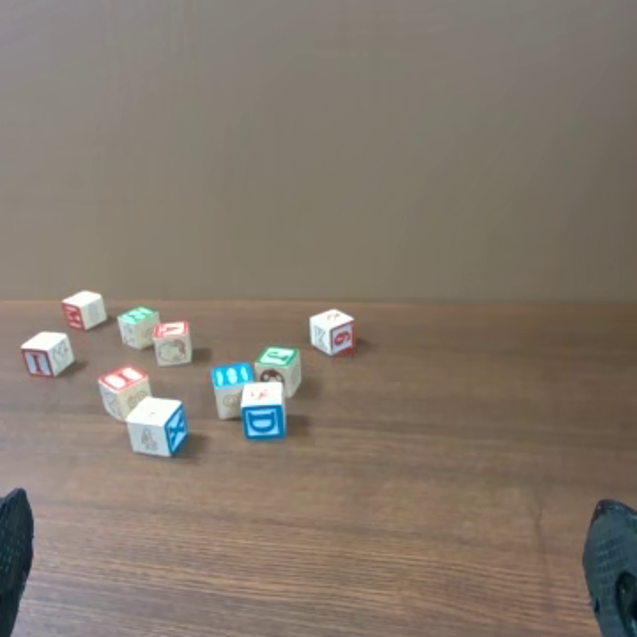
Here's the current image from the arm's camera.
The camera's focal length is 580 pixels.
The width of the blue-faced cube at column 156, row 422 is four centimetres.
